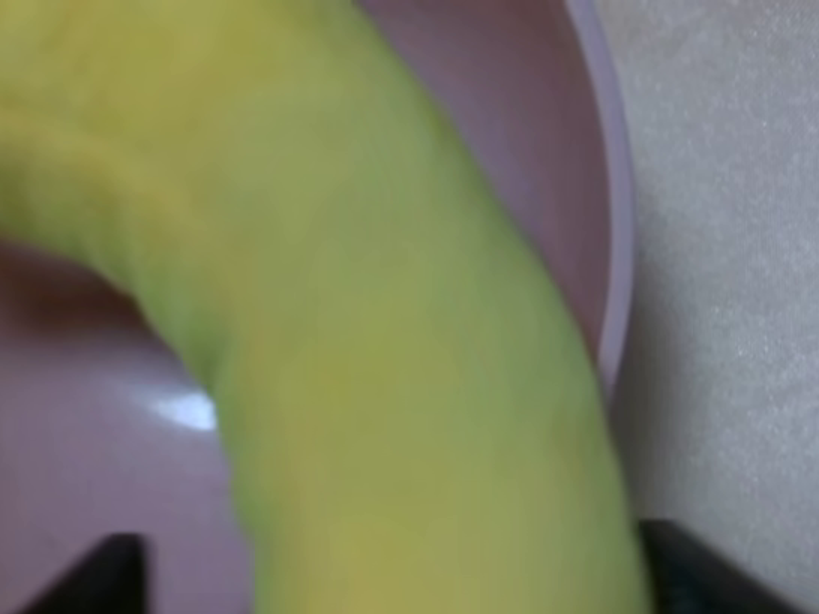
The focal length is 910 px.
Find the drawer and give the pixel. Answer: I can't see the drawer here.
offset fingertips→the banana seen at (366,376), gripper frame, all three axes
Use centimeters. Answer in a sentence. Answer: For the tool tip to get to the banana seen at (366,376), move it 0.1 cm left, 3.4 cm up and 0.8 cm back.
